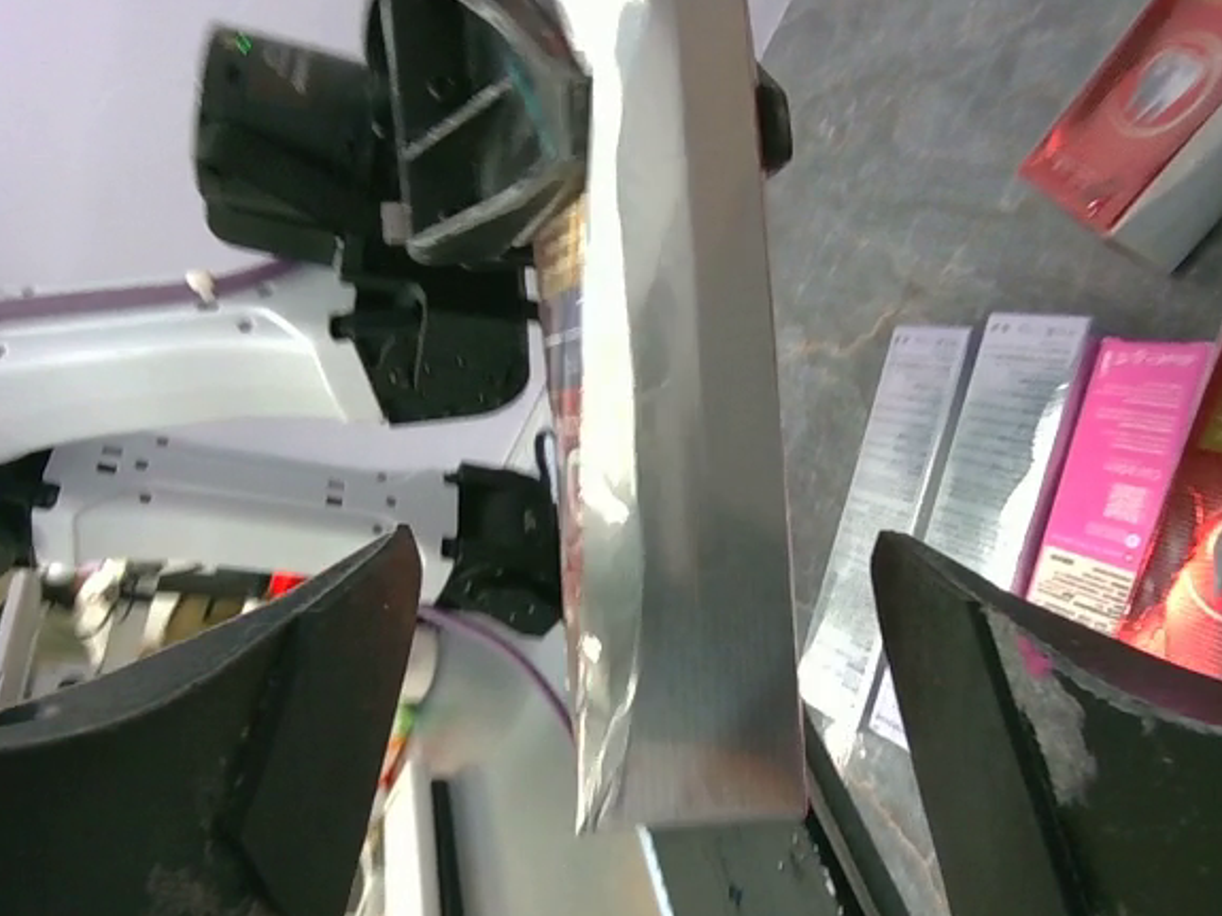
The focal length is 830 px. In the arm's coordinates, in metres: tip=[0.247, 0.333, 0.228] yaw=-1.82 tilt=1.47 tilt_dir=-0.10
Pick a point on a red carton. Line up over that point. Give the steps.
Red carton: at (1182, 115)
Spot straight below the gripper: (646, 553)
Gap right in the image ≈ 0.063 m
Gap up in the image ≈ 0.169 m
Image right, in the arm's axes = (cos(yaw), sin(yaw)) = (cos(-1.82), sin(-1.82)) = (-0.247, -0.969)
Image up, in the arm's axes = (-sin(yaw), cos(yaw)) = (0.969, -0.247)
Move = gap right × image right + gap up × image up = 0.063 × (-0.247, -0.969) + 0.169 × (0.969, -0.247) = (0.148, -0.103) m
New position = tip + move = (0.247, 0.333) + (0.148, -0.103) = (0.395, 0.230) m
Distance to move = √(0.148² + (-0.103)²) = 0.180 m
Lined up to begin with (within 0.02 m)? 0.180 ≥ 0.02, so no
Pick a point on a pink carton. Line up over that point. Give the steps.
Pink carton: at (1144, 387)
Spot straight below the gripper: (646, 553)
Gap right in the image ≈ 0.020 m
Gap up in the image ≈ 0.090 m
Image right, in the arm's axes = (cos(yaw), sin(yaw)) = (cos(-1.82), sin(-1.82)) = (-0.247, -0.969)
Image up, in the arm's axes = (-sin(yaw), cos(yaw)) = (0.969, -0.247)
Move = gap right × image right + gap up × image up = 0.020 × (-0.247, -0.969) + 0.090 × (0.969, -0.247) = (0.082, -0.042) m
New position = tip + move = (0.247, 0.333) + (0.082, -0.042) = (0.329, 0.291) m
Distance to move = √(0.082² + (-0.042)²) = 0.092 m
Lined up to begin with (within 0.02 m)? 0.092 ≥ 0.02, so no
